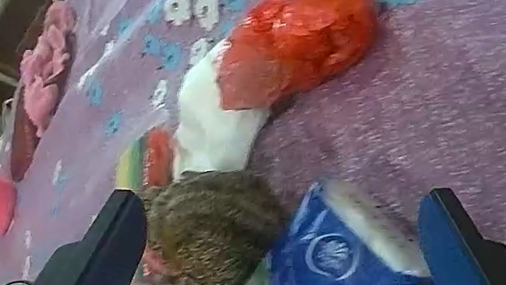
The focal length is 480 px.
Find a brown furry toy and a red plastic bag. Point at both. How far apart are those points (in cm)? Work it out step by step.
Brown furry toy: pixel (211, 222), depth ≈ 15.8 cm
Red plastic bag: pixel (294, 42), depth ≈ 17.4 cm
Offset across the image ≈ 6.8 cm
Depth offset = 17.4 - 15.8 = 1.6 cm
Total distance = sqrt(offset across the image^2 + depth offset^2) = sqrt(6.8^2 + 1.6^2) = 7.0 cm
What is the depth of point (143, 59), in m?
0.36
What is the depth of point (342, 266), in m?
0.13
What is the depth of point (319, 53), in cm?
17.7
